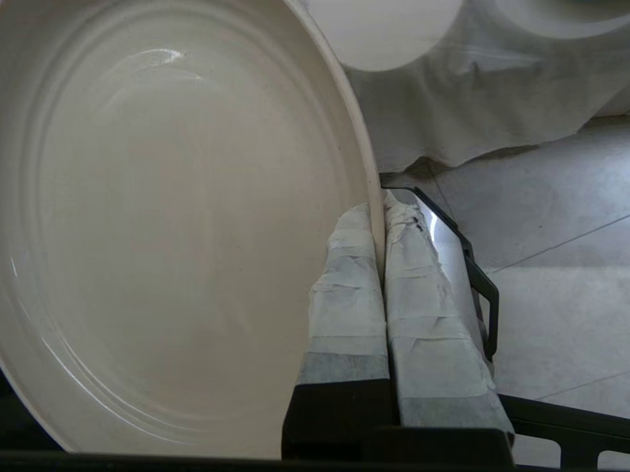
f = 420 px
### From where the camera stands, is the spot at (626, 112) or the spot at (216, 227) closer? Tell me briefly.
The spot at (216, 227).

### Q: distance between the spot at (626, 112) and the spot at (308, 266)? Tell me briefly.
Estimated: 96.2 cm.

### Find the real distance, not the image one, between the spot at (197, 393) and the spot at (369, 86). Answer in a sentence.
My estimate is 57.8 cm.

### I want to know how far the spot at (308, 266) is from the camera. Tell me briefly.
Estimated at 16.0 cm.

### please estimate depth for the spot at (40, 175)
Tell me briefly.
Depth: 19.4 cm.

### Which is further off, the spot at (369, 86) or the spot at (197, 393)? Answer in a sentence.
That's the spot at (369, 86).

